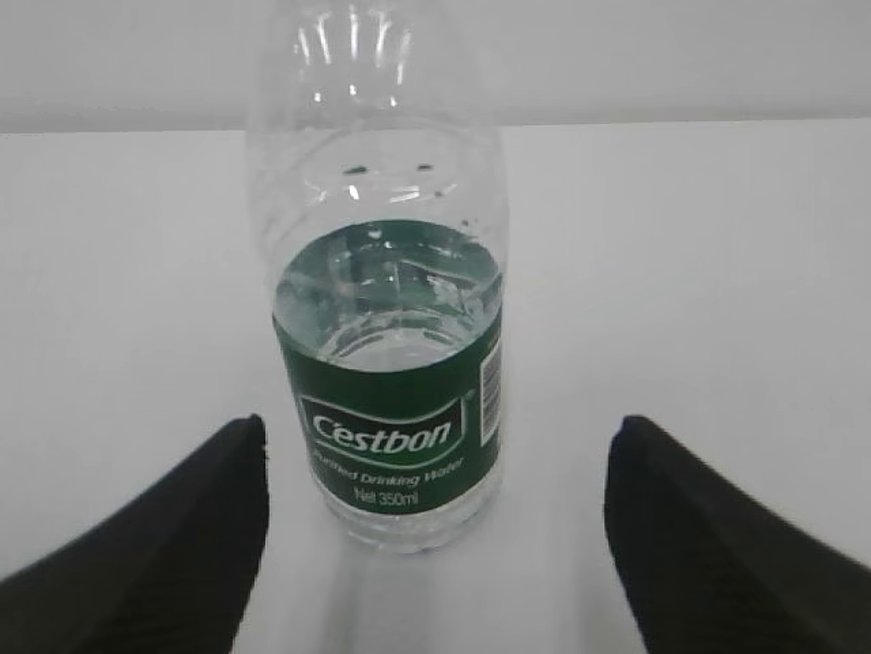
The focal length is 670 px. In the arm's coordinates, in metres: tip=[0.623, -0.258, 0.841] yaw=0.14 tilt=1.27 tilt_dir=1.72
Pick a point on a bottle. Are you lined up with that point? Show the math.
Bottle: pixel (379, 203)
Spot straight below the gripper: (444, 635)
Error right in the picture ≈ -0.028 m
Error up in the picture ≈ 0.226 m
Picture right, in the arm's axes = (cos(yaw), sin(yaw)) = (cos(0.14), sin(0.14)) = (0.990, 0.140)
Picture up, in the arm's axes = (-sin(yaw), cos(yaw)) = (-0.140, 0.990)
Move = error right × picture right + error up × picture up = -0.028 × (0.990, 0.140) + 0.226 × (-0.140, 0.990) = (-0.059, 0.220) m
Goal = tip + move = (0.623, -0.258) + (-0.059, 0.220) = (0.564, -0.038) m
Distance to move = √((-0.059)² + 0.220²) = 0.228 m
Lined up (within 0.02 m)? 0.228 ≥ 0.02, so no
